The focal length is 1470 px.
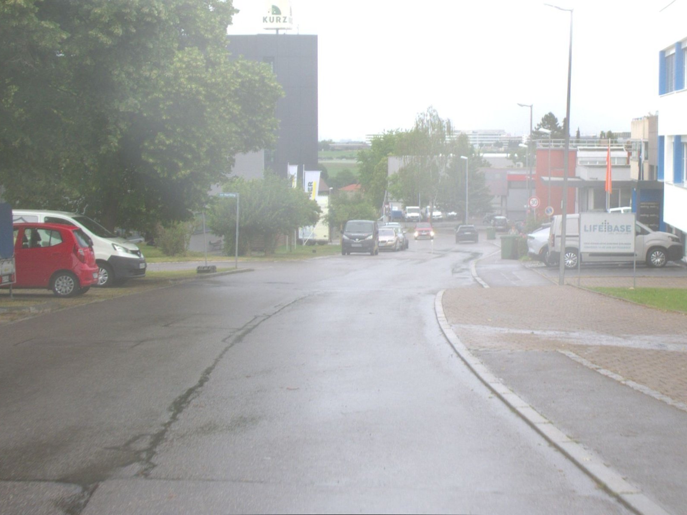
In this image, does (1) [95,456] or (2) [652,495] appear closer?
(2) [652,495]

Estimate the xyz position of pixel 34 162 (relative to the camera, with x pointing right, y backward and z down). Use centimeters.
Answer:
(-549, -2613, -169)

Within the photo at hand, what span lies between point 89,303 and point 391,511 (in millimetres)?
21931

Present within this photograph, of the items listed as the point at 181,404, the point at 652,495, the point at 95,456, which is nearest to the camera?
the point at 652,495

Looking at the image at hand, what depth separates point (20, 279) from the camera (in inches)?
1108

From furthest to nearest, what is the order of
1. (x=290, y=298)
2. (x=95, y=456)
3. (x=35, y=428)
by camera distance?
(x=290, y=298) → (x=35, y=428) → (x=95, y=456)

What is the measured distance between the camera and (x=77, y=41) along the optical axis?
2310cm

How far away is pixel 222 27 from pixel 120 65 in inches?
516

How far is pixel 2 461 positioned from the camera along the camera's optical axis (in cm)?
967

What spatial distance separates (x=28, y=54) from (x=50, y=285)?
6266 mm

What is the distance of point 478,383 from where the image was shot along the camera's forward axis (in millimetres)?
15145

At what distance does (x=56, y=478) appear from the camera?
922cm

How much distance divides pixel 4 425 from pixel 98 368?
5.13 meters

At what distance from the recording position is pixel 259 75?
38815 mm

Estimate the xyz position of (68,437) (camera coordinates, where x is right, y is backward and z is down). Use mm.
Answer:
(-1996, -10667, 1300)

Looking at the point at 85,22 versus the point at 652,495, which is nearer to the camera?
the point at 652,495

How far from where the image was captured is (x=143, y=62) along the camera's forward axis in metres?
25.1

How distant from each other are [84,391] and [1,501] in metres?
5.42

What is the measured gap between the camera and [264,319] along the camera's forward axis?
82.5 feet

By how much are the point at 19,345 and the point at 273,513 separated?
38.0ft

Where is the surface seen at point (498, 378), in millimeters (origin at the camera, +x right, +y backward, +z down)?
(1643, -15596, 1278)

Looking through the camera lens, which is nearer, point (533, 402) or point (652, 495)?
point (652, 495)

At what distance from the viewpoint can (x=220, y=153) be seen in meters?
37.0
